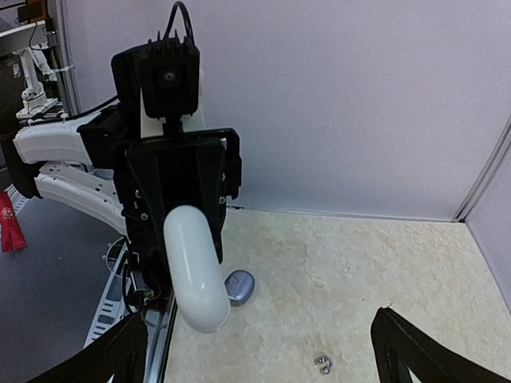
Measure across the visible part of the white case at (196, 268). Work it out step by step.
Real size ≈ 2.3 cm
Opposite edges: (170, 276), (218, 262)
Size in pixels = √((218 - 170)² + (276 - 262)²) = 50 px
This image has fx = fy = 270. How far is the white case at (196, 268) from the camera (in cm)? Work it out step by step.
Depth = focal length × real size / size in pixels = 270 × 2.3 / 50 = 12.4 cm
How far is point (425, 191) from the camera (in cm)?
60.5
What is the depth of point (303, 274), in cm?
47.0
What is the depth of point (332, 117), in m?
0.504
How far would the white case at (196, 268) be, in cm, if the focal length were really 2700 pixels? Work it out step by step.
Depth = focal length × real size / size in pixels = 2700 × 2.3 / 50 = 124.2 cm
